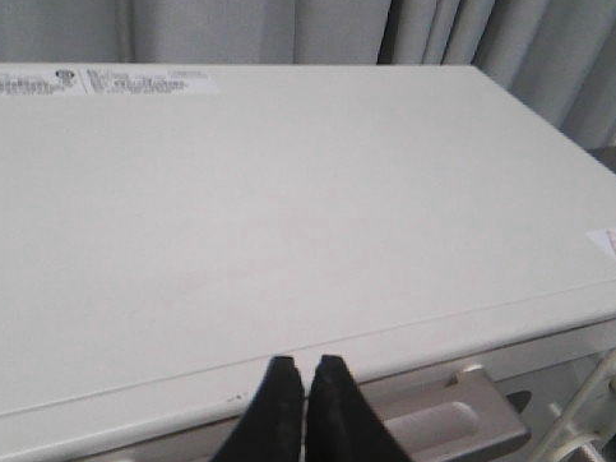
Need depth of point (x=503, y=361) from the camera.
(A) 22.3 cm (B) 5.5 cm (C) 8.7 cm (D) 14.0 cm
A

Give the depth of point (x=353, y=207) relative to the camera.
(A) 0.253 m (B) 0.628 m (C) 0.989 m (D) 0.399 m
A

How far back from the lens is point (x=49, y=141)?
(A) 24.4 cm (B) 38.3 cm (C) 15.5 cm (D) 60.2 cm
A

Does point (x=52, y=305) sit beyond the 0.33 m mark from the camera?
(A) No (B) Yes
A

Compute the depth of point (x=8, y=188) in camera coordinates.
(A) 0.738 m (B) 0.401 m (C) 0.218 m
C

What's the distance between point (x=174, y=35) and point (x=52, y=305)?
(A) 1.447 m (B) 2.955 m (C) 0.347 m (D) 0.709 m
C

